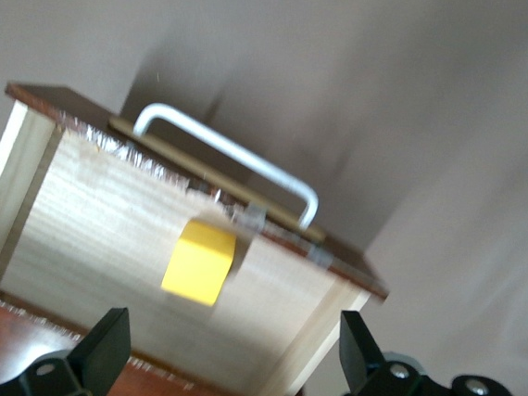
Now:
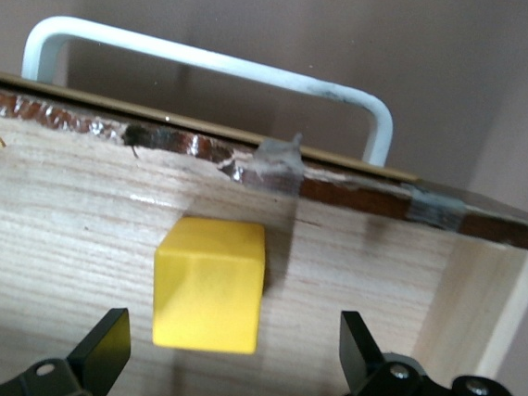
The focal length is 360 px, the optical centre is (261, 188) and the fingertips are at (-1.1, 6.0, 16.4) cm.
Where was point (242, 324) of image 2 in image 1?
[211, 288]
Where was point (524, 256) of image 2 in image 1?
[359, 291]
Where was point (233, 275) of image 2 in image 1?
[214, 262]
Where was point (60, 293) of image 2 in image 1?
[102, 243]
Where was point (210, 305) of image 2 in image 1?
[198, 274]
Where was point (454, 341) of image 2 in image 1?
[319, 328]
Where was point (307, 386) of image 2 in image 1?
[233, 335]
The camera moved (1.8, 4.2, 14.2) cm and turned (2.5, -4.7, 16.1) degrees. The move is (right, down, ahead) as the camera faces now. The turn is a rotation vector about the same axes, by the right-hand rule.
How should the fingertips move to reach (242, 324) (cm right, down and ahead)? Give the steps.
Same point in image 1: (211, 288)
Lens distortion: small
Without the rotation = (211, 288) rotated by (-2.5, 4.7, -16.1) degrees = (272, 310)
Parallax in x = 272 - 242 = 30 px
Pixels from centre = 272 - 261 = 11 px
Depth = (focal length × move right - pixels from centre × move ahead) / parallax = (360 × 1.8 - 11 × 14.2) / 30 = (648 - 156.2) / 30 = 491.8 / 30 = 16.4 cm
Right of the camera = (x - centre x) × depth / focal length = (242 - 261) × 16.4 / 360 = -0.9 cm
Down from the camera = (y - centre y) × depth / focal length = (324 - 188) × 16.4 / 360 = 6.2 cm
From the fingertips = (right, down, depth) - fingertips = (-0.9, 6.2, 16.4) - (-1.1, 6.0, 16.4) = (0.2, 0.2, 0.0) cm
Between the fingers? yes
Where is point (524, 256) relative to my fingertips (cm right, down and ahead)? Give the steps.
Same point in image 1: (359, 291)
Lens distortion: small
Without the rotation = (359, 291) rotated by (-2.5, 4.7, -16.1) degrees = (421, 274)
Parallax in x = 421 - 524 = -103 px
Pixels from centre = 421 - 261 = 160 px
Depth = (focal length × move right - pixels from centre × move ahead) / parallax = (360 × 1.8 - 160 × 14.2) / (-103) = (648 - 2272) / (-103) = -1624 / (-103) = 15.8 cm
Right of the camera = (x - centre x) × depth / focal length = (524 - 261) × 15.8 / 360 = 11.5 cm
Down from the camera = (y - centre y) × depth / focal length = (256 - 188) × 15.8 / 360 = 3.0 cm
From the fingertips = (right, down, depth) - fingertips = (11.5, 3.0, 15.8) - (-1.1, 6.0, 16.4) = (12.6, -3.0, -0.6) cm
Between the fingers? no
